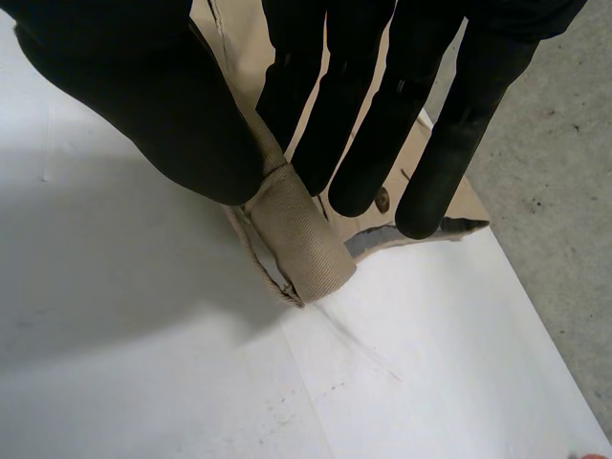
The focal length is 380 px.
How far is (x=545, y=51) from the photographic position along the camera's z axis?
55.1 centimetres

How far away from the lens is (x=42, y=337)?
10.2 cm

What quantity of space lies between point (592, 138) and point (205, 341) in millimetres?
613

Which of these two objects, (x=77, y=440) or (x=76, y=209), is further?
(x=76, y=209)

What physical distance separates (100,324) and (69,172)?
5.4cm

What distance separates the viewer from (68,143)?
0.437 feet

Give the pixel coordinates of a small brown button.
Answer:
[382, 199]

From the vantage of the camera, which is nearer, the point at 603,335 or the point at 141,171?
the point at 141,171

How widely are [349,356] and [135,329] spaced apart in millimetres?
111

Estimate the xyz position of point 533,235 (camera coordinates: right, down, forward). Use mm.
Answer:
(355, 14, 576)

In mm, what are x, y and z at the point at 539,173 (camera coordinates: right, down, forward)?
(359, -80, 566)

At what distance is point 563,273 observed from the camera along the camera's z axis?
1.824ft

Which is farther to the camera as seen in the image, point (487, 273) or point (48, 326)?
point (487, 273)

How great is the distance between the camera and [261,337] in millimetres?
156

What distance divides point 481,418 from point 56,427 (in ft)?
0.887

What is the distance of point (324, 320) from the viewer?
191mm

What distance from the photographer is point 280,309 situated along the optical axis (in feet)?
0.565

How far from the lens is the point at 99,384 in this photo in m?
0.106
